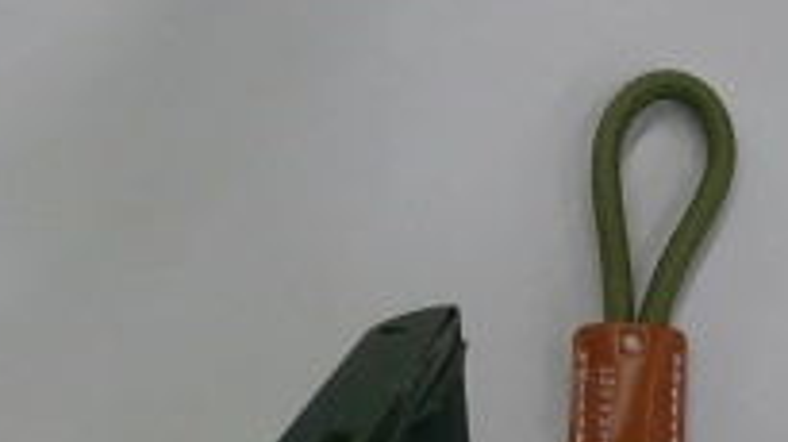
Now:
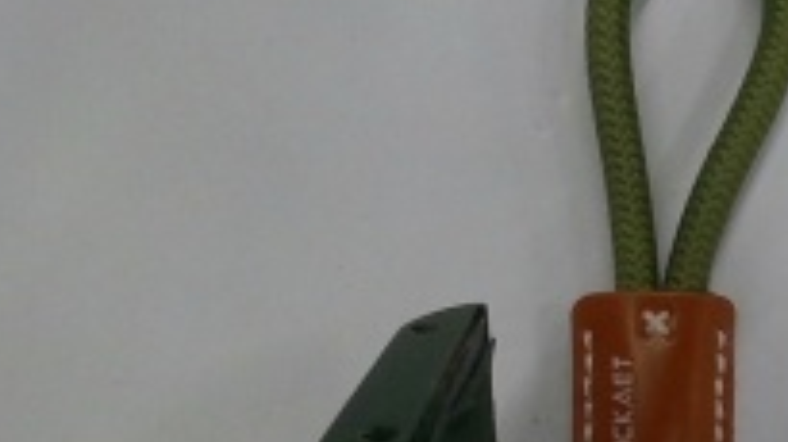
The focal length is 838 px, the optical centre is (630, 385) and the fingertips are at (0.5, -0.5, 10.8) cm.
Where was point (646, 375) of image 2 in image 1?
[625, 380]
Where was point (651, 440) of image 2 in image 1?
[627, 426]
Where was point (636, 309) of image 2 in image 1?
[618, 334]
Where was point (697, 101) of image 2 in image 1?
[663, 211]
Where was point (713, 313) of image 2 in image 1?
[671, 341]
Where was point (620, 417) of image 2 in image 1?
[605, 407]
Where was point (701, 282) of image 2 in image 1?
[664, 319]
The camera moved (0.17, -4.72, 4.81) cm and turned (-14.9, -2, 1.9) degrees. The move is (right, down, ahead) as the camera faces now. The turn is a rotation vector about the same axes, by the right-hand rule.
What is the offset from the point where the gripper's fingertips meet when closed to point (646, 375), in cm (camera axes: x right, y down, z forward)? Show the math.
In image 1: (625, 380)
Lens distortion: small
With the camera's turn undone = (625, 380) rotated by (14.9, 2, -1.9) degrees = (651, 156)
Disparity in y = 156 - 375 = -219 px
Pixels from centre = 156 - 385 = -229 px
Depth = (focal length * move down - pixels from centre * move ahead) / disparity = (838 * (-4.72) - (-229) * 4.81) / (-219) = (-3955.36 - (-1101.49)) / (-219) = -2853.87 / (-219) = 13.0 cm
Right of the camera = (x - centre x) * depth / focal length = (646 - 630) * 13.0 / 838 = 0.2 cm
Down from the camera = (y - centre y) * depth / focal length = (375 - 385) * 13.0 / 838 = -0.2 cm
From the fingertips = (right, down, depth) - fingertips = (0.2, -0.2, 13.0) - (0.5, -0.5, 10.8) = (-0.3, 0.3, 2.2) cm
Between the fingers? no
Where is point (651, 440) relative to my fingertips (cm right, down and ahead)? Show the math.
In image 1: (627, 426)
Lens distortion: small
With the camera's turn undone = (627, 426) rotated by (14.9, 2, -1.9) degrees = (654, 205)
Disparity in y = 205 - 440 = -235 px
Pixels from centre = 205 - 385 = -180 px
Depth = (focal length * move down - pixels from centre * move ahead) / disparity = (838 * (-4.72) - (-180) * 4.81) / (-235) = (-3955.36 - (-865.8)) / (-235) = -3089.56 / (-235) = 13.1 cm
Right of the camera = (x - centre x) * depth / focal length = (651 - 630) * 13.1 / 838 = 0.3 cm
Down from the camera = (y - centre y) * depth / focal length = (440 - 385) * 13.1 / 838 = 0.9 cm
From the fingertips = (right, down, depth) - fingertips = (0.3, 0.9, 13.1) - (0.5, -0.5, 10.8) = (-0.2, 1.4, 2.3) cm
Between the fingers? no
